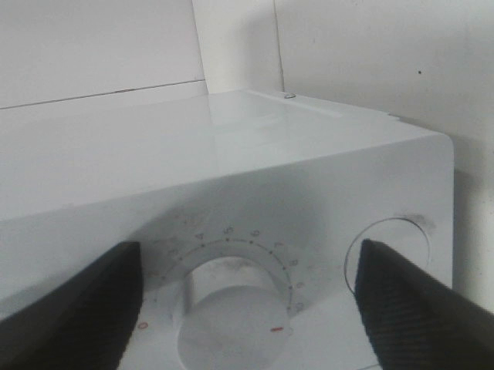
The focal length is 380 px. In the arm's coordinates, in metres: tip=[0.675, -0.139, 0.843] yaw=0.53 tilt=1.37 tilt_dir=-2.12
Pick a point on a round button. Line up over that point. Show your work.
Round button: pixel (405, 237)
Going straight down, the gripper lands at: (247, 271)
Offset right in the picture ~ -0.007 m, after correcting for the viewing angle (in raw pixels, the point is right of the landing spot)
Offset up in the picture ~ -0.011 m, after correcting for the viewing angle (in raw pixels, the point is above the landing spot)
Picture right, in the arm's axes = (cos(yaw), sin(yaw)) = (cos(0.53), sin(0.53)) = (0.863, 0.506)
Picture up, in the arm's axes = (-sin(yaw), cos(yaw)) = (-0.506, 0.863)
Move = offset right * picture right + offset up * picture up = -0.007 * (0.863, 0.506) + (-0.011) * (-0.506, 0.863) = (0.000, -0.013) m
New position = tip + move = (0.675, -0.139) + (0.000, -0.013) = (0.675, -0.152) m
Length of the move = sqrt(0.000**2 + (-0.013)**2) = 0.013 m
Lined up before the move (within 0.02 m)? 0.013 < 0.02, so yes
